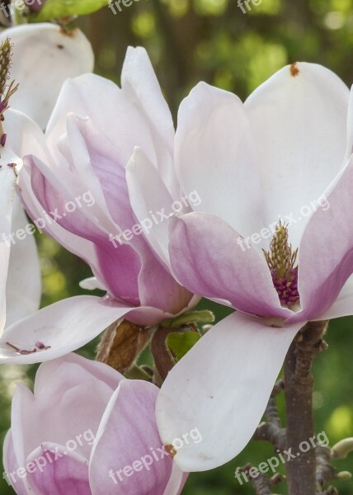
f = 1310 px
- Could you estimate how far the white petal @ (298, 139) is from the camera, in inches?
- Around 19.5 in
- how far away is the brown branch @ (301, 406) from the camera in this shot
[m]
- Around 0.465 m
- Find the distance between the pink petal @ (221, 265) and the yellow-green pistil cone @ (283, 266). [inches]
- Around 2.4 in
